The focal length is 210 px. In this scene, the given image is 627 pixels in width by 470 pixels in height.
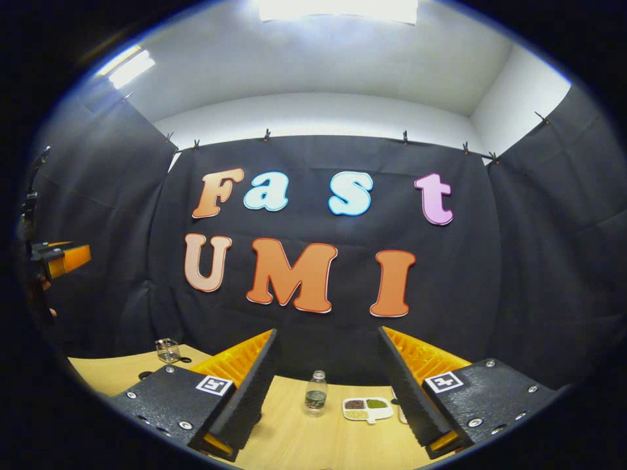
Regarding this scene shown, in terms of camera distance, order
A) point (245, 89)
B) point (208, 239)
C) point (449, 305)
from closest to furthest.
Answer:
point (449, 305) < point (208, 239) < point (245, 89)

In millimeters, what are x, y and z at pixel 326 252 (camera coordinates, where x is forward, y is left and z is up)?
(723, -44, -71)

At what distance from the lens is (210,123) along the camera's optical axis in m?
1.500

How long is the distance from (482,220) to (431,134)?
3.891 feet

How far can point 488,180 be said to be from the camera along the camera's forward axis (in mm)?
696

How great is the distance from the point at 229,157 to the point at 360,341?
1079 millimetres

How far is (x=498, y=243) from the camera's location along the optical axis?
0.621 metres

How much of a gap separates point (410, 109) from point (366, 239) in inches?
65.97

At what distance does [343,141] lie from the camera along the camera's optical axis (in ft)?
2.832

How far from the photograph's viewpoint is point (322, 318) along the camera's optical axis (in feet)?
2.226

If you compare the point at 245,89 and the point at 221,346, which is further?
the point at 245,89

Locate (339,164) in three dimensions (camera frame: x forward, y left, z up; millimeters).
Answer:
(825, -107, 338)

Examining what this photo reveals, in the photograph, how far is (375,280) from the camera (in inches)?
26.89

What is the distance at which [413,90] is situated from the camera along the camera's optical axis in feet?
4.455

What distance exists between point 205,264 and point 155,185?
2.114ft

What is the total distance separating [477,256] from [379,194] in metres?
0.488

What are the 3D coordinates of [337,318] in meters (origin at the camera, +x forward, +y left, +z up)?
(0.672, -0.080, -0.332)

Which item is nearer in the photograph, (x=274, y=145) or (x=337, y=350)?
(x=337, y=350)

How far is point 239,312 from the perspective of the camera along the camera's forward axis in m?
0.723

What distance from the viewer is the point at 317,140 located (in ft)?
2.902

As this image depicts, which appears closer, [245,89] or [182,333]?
[182,333]

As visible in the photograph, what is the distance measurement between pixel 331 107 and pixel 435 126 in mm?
945

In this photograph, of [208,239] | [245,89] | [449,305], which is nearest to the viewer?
[449,305]
